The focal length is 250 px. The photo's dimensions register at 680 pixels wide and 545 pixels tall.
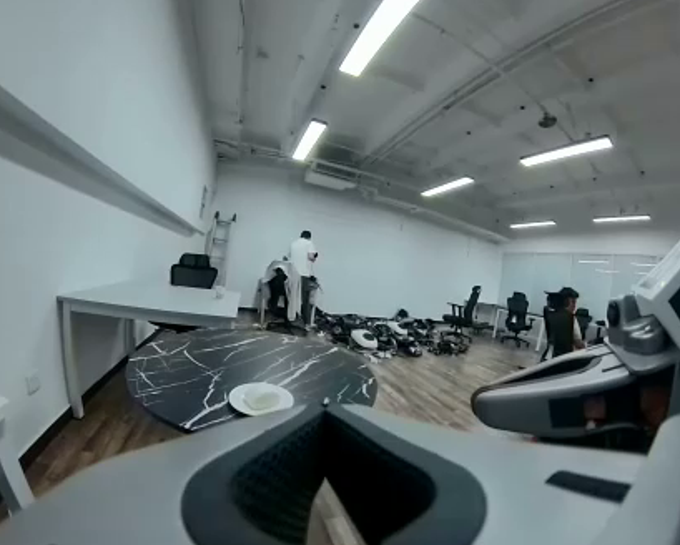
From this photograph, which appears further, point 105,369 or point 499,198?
point 499,198

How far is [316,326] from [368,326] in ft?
2.897

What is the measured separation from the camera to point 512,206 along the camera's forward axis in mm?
6357

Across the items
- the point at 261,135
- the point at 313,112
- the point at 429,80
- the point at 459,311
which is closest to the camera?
the point at 429,80

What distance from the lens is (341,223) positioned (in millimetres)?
5419

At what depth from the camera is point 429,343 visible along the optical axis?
4001 millimetres

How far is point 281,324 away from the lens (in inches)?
150.26

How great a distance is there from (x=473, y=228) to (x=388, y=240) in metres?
2.542

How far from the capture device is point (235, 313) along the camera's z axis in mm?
1307

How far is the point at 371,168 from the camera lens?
507.9 cm

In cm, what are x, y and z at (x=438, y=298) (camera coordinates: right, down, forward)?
(247.1, 63.2, 610.1)

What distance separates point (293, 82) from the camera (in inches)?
110.91

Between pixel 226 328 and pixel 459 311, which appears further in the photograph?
pixel 459 311

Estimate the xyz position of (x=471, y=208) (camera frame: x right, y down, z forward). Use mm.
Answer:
(3462, -1703, 6188)

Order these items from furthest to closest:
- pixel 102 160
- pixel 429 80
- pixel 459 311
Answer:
pixel 459 311 > pixel 429 80 > pixel 102 160

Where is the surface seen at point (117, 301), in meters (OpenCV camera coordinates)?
(-1.181, 0.143, 1.043)

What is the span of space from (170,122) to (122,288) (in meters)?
1.624

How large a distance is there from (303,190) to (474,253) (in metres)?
4.787

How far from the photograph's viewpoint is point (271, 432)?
0.073 metres

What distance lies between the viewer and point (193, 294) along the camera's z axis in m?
1.608

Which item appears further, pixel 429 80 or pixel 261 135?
pixel 261 135

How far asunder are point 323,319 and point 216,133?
3.779 metres

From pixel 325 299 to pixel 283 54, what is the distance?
425.9 centimetres
